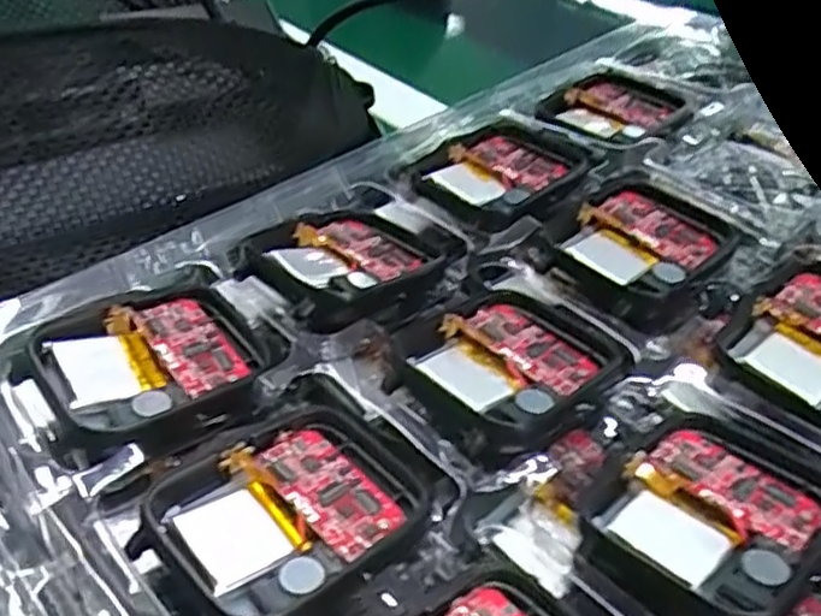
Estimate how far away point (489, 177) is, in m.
0.22
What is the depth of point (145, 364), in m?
0.16
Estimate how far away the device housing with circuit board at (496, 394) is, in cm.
16.9
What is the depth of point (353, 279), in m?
0.19
